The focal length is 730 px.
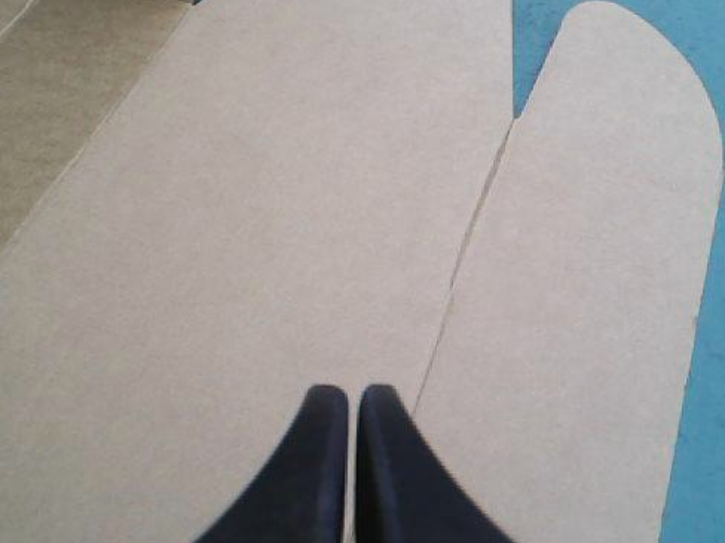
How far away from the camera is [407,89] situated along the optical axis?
1.228ft

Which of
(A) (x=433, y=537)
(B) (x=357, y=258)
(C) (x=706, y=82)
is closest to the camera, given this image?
(A) (x=433, y=537)

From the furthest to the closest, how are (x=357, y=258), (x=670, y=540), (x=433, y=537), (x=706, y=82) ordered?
(x=706, y=82) → (x=357, y=258) → (x=670, y=540) → (x=433, y=537)

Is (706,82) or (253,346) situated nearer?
(253,346)

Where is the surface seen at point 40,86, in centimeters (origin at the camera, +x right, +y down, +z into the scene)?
(-16.4, -9.4, 36.8)

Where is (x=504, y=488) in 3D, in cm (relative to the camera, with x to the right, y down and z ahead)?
(5.2, 8.0, 27.6)

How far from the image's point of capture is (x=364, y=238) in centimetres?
32.8

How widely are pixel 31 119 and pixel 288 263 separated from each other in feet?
0.50

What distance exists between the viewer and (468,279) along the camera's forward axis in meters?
0.32

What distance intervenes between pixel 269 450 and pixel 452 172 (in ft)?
0.51

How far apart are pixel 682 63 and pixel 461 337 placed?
0.20 metres

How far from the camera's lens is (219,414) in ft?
0.93

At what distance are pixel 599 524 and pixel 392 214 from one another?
151 millimetres

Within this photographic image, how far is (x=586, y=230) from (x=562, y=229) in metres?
0.01

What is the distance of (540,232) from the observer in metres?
0.33

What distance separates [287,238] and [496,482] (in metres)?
0.13

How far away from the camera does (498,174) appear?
0.35m

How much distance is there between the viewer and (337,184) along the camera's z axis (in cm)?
34.3

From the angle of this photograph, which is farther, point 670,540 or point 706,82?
point 706,82

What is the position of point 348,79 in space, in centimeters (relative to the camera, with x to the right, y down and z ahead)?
(-0.7, -10.0, 37.7)

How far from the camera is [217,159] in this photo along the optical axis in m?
0.35

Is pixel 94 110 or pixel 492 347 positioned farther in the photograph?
pixel 94 110

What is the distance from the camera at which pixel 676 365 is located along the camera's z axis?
30.3 cm
